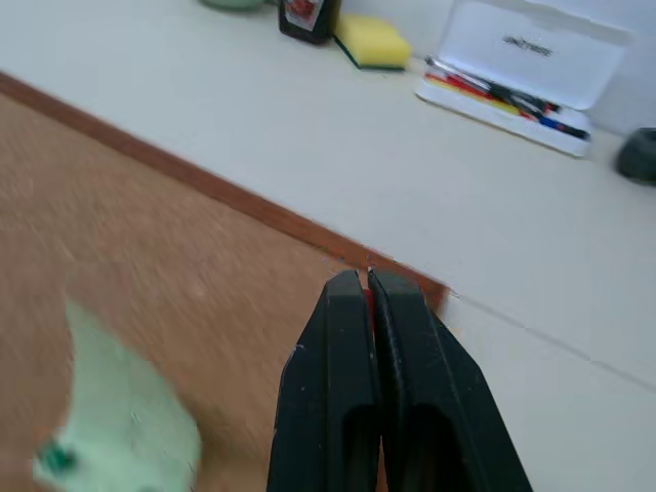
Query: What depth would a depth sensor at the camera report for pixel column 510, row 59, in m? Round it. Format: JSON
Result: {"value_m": 0.54}
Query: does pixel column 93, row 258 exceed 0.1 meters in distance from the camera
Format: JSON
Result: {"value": true}
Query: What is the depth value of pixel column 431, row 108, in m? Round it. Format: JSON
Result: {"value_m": 0.46}
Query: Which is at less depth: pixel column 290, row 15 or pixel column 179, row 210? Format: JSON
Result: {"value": "pixel column 179, row 210"}
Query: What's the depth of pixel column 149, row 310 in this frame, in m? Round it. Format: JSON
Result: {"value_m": 0.19}
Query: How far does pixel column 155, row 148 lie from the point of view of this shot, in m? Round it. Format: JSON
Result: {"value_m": 0.28}
